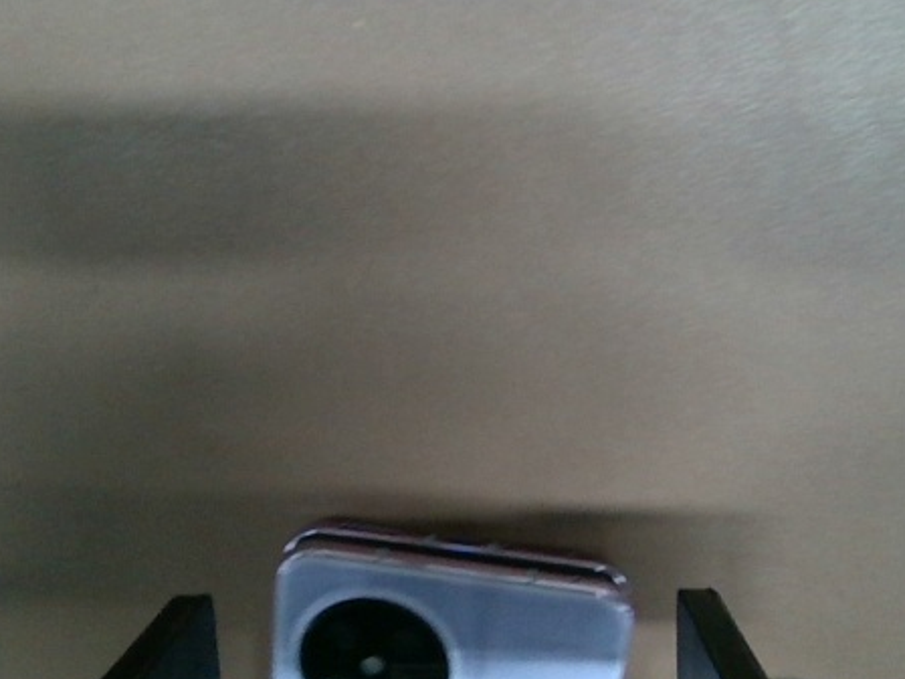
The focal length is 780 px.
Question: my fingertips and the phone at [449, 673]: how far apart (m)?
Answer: approximately 0.013 m

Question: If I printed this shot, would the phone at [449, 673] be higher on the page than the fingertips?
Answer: no

